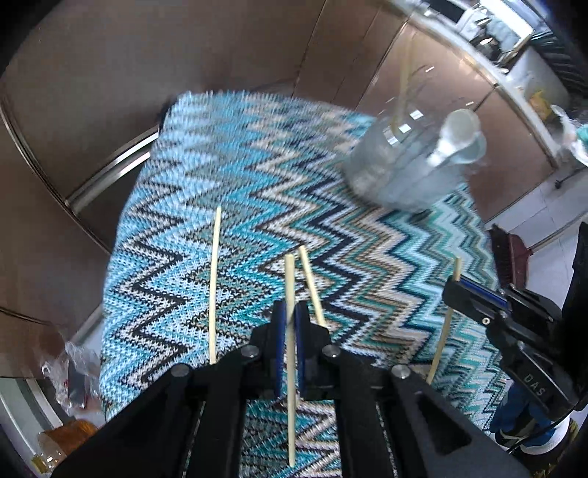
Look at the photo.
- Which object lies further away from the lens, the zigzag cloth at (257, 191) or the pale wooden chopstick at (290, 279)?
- the zigzag cloth
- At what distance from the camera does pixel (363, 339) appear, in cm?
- 20 centimetres
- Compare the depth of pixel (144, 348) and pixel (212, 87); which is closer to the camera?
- pixel (144, 348)
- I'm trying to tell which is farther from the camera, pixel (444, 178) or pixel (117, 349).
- pixel (444, 178)
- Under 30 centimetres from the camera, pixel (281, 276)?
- yes
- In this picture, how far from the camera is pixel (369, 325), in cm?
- 20 centimetres
